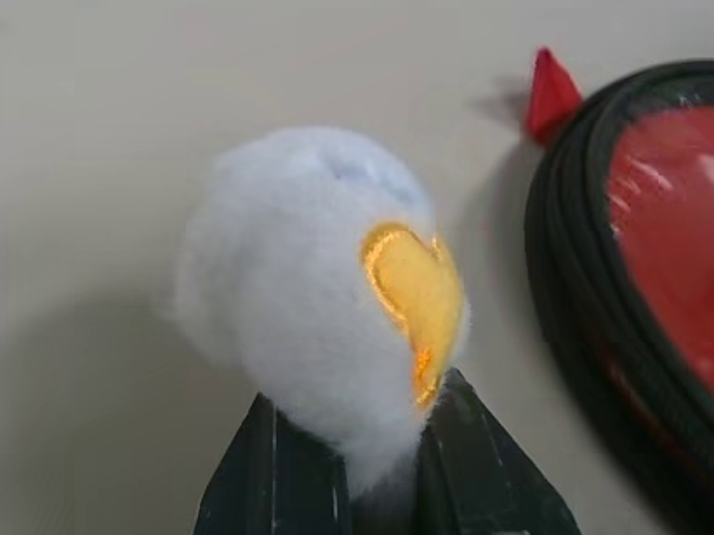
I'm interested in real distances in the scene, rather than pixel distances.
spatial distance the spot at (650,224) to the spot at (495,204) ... 3.4 cm.
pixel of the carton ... No carton in view.
